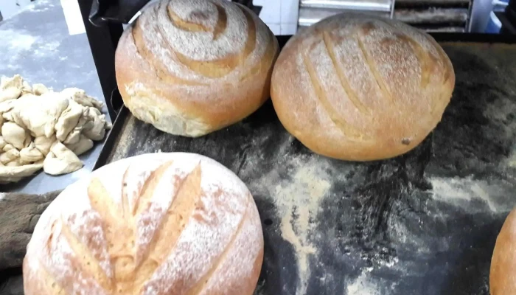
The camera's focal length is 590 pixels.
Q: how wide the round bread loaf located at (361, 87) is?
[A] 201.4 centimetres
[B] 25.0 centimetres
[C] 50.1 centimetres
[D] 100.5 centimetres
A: [B] 25.0 centimetres
